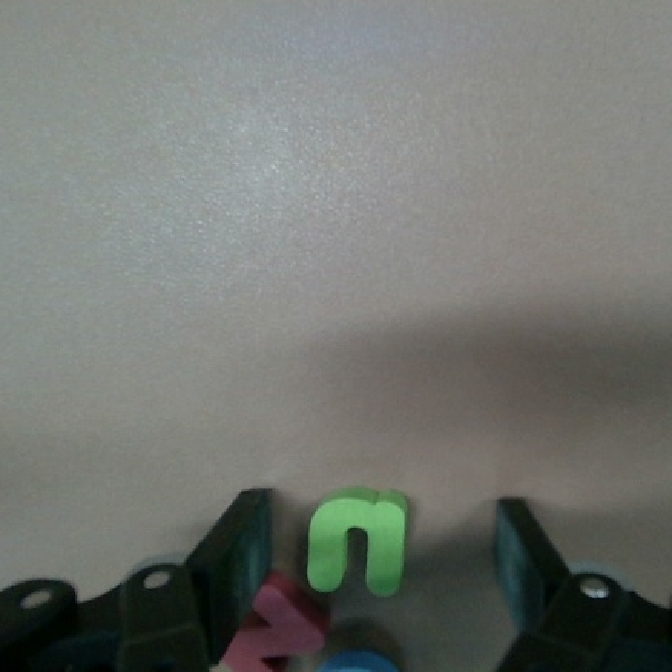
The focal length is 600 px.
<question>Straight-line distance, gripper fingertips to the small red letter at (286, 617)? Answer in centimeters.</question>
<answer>about 3.4 centimeters</answer>
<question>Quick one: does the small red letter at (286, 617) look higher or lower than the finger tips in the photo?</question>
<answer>lower</answer>
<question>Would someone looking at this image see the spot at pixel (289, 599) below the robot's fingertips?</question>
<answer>yes</answer>
